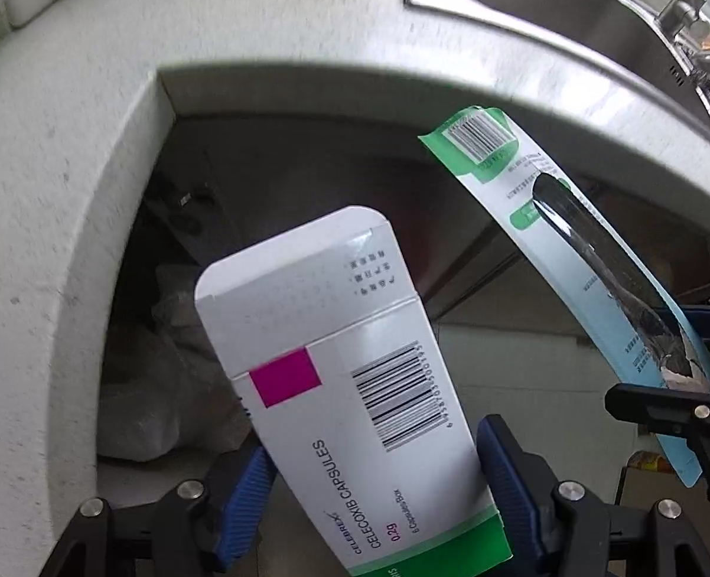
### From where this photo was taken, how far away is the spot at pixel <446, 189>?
320 millimetres

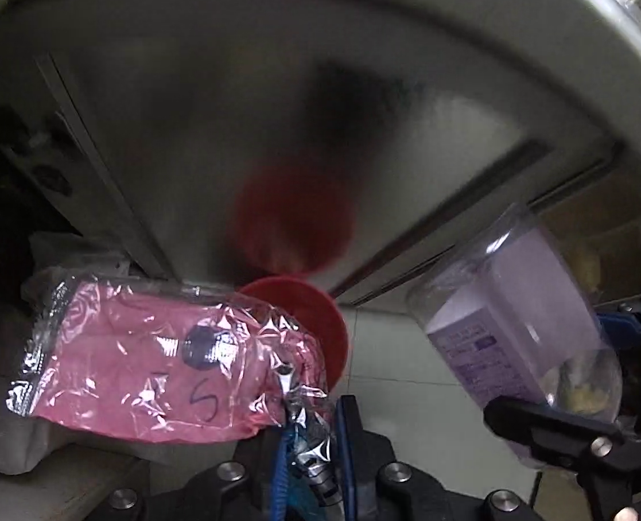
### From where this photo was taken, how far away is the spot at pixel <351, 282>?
571 millimetres

